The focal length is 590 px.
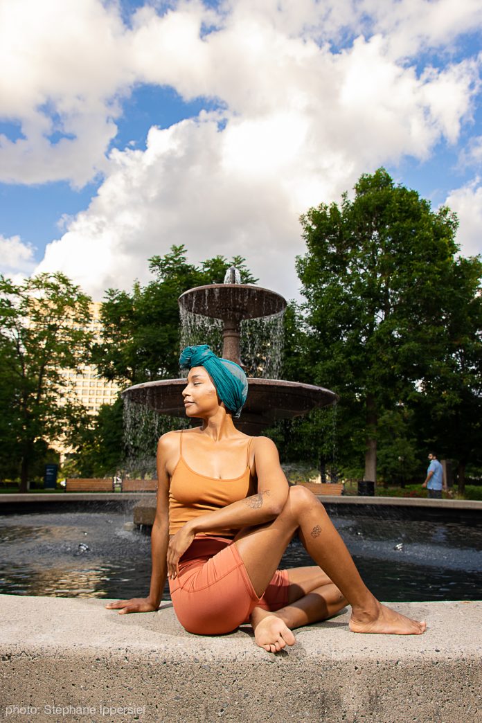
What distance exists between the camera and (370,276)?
26.3 m

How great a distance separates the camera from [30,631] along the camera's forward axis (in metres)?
2.16

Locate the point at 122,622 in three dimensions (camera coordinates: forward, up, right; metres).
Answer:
(2.41, -1.06, -0.48)

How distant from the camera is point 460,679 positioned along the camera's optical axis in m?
2.05

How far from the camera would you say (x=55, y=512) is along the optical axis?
1335 cm

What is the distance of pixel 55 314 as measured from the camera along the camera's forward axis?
30875 mm

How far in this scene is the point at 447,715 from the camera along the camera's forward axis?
2.04 meters

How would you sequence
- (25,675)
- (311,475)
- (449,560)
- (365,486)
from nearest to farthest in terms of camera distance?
(25,675)
(449,560)
(365,486)
(311,475)

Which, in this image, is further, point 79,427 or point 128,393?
point 79,427

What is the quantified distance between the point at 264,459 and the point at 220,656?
2.80 feet

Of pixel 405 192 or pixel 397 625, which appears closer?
pixel 397 625

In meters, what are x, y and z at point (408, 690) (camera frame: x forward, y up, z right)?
(2.03, -1.12, 0.57)

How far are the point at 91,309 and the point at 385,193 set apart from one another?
1708 cm

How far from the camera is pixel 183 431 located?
2826 millimetres

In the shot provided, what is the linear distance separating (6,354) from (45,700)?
29525mm

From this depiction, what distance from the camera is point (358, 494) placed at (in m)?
22.2

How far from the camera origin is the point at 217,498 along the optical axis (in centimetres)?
266

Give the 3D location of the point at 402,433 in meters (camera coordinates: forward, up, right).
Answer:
(36.97, -4.51, 10.04)

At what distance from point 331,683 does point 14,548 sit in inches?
272

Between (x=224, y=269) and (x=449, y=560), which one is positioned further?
(x=224, y=269)

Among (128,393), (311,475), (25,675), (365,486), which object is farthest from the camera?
(311,475)

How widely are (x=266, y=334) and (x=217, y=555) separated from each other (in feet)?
84.8

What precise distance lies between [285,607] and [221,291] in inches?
365
